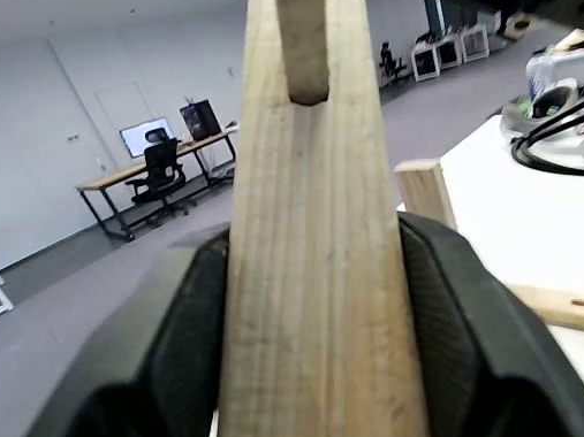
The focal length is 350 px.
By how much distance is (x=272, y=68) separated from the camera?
0.330 ft

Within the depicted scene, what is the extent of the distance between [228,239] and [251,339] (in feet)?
0.080

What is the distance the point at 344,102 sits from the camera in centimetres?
9.4

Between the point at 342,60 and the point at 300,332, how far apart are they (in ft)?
0.250

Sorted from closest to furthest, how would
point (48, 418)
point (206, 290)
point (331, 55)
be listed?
point (48, 418), point (206, 290), point (331, 55)

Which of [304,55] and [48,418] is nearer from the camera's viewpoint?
[48,418]

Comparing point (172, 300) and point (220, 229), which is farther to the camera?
point (220, 229)

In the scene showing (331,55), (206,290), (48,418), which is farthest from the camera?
(331,55)

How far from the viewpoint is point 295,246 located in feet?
0.261

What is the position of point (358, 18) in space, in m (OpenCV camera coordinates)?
(0.021, -0.062, 0.107)

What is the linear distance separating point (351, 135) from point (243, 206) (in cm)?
3.4

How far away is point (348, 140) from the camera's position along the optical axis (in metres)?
0.090

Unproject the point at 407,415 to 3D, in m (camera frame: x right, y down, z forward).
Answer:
(0.022, 0.038, 0.067)

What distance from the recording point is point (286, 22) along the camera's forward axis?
78 millimetres

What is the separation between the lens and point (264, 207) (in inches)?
3.34

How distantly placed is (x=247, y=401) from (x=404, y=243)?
48mm

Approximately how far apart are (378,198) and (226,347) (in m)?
0.048

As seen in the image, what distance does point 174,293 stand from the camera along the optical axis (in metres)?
0.063

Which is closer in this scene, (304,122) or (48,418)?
(48,418)

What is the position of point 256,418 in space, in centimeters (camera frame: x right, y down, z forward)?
(-0.7, 4.0, 7.1)

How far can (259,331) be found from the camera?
0.073 metres

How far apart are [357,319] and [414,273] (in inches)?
0.63

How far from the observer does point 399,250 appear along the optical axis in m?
0.078
